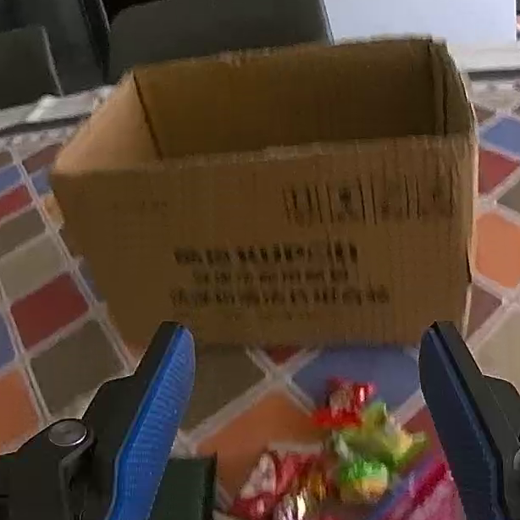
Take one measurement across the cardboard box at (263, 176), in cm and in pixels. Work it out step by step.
True size: about 20.3 cm
Opposite edges: (263, 51), (264, 344)
Apparent size = sqrt((264 - 263)^2 + (344 - 51)^2) = 293 px
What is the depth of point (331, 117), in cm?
38.6
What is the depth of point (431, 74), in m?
0.36
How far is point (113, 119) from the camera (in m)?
0.35
